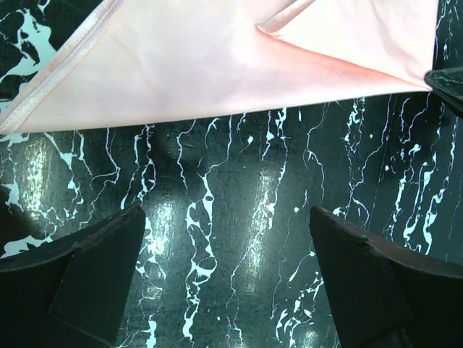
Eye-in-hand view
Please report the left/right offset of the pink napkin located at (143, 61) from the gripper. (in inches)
Looks like 2.6 inches left.
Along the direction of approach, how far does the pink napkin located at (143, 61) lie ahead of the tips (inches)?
Estimated 4.7 inches.
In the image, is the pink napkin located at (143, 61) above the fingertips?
Yes.
